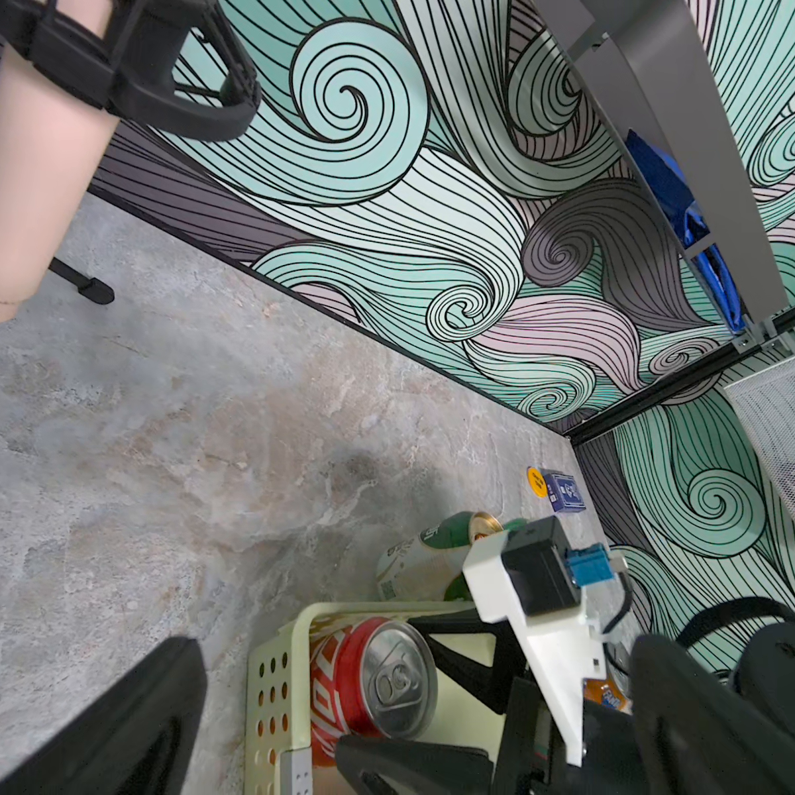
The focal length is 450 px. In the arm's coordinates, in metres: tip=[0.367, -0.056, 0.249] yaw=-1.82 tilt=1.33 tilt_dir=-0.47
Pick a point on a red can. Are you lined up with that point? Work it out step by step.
Red can: pixel (372, 664)
Where the gripper would land if it went straight down: (93, 778)
Gap right in the image: about 0.086 m
Gap up in the image: about 0.043 m
Image right, in the arm's axes = (cos(yaw), sin(yaw)) = (cos(-1.82), sin(-1.82)) = (-0.247, -0.969)
Image up, in the arm's axes = (-sin(yaw), cos(yaw)) = (0.969, -0.247)
Move = gap right * image right + gap up * image up = 0.086 * (-0.247, -0.969) + 0.043 * (0.969, -0.247) = (0.020, -0.094) m
Goal = tip + move = (0.367, -0.056) + (0.020, -0.094) = (0.387, -0.150) m
Distance to move = sqrt(0.020^2 + (-0.094)^2) = 0.096 m
Lined up (within 0.02 m)? 0.096 >= 0.02, so no
